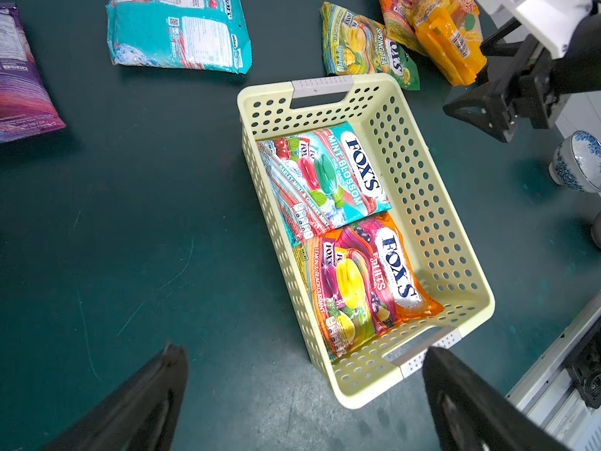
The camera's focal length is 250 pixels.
Estimate depth: the spot at (386, 32). In cm, please. It's 41.1 cm away.
Compute the depth of the spot at (495, 295) in camera coordinates. In cm, please. Roughly 38.3 cm from the viewpoint.
How far into the scene is the spot at (581, 171), counting from the camera, in cm? Around 42.3 cm.
From the camera, how far is the spot at (233, 398), in cm? About 26.0 cm from the camera.
Say the depth of the spot at (225, 27). In cm, please. Somewhere near 33.7 cm.
